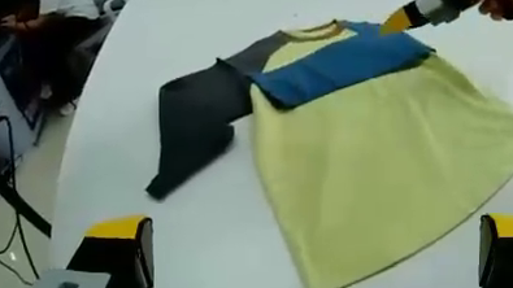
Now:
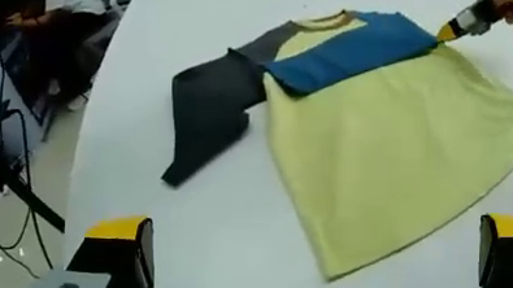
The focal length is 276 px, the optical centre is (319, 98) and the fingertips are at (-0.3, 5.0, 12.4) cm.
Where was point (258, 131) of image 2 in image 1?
[243, 144]
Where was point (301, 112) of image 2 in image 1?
[288, 125]
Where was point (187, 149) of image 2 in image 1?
[172, 161]
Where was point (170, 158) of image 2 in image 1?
[155, 170]
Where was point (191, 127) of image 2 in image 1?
[177, 138]
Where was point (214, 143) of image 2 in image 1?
[199, 156]
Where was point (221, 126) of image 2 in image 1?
[206, 138]
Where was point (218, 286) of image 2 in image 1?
out of view
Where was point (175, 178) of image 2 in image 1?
[160, 190]
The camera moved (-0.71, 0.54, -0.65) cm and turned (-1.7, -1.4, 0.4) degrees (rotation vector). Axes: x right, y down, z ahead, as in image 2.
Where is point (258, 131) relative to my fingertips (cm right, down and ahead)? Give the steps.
In image 1: (243, 144)
Lens distortion: small
Corrected for the turn = (243, 144) rotated by (1.7, 1.4, -0.4) degrees = (251, 136)
Parallax in x = 251 − 258 = -7 px, too small to triangulate
Estimated depth ≈ 31.7 cm
Right of the camera ≈ -7.2 cm
Down from the camera ≈ 3.8 cm
From the fingertips = (right, down, depth) − fingertips = (-7.2, 3.8, 31.7) − (-0.3, 5.0, 12.4) = (-6.9, -1.2, 19.3) cm
Is that point where the fingertips would close? no
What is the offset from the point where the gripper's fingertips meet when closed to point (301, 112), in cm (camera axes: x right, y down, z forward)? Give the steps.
In image 1: (288, 125)
Lens distortion: small
Corrected for the turn = (288, 125) rotated by (1.7, 1.4, -0.4) degrees = (295, 117)
Parallax in x = 295 − 301 = -6 px, too small to triangulate
Estimated depth ≈ 33.1 cm
Right of the camera = (x − centre x) × depth ÷ focal length = (301 − 319) × 33.1 ÷ 276 = -2.2 cm
Down from the camera = (y − centre y) × depth ÷ focal length = (112 − 98) × 33.1 ÷ 276 = 1.7 cm
From the fingertips = (right, down, depth) − fingertips = (-2.2, 1.7, 33.1) − (-0.3, 5.0, 12.4) = (-1.9, -3.3, 20.7) cm
Is that point where the fingertips would close? no
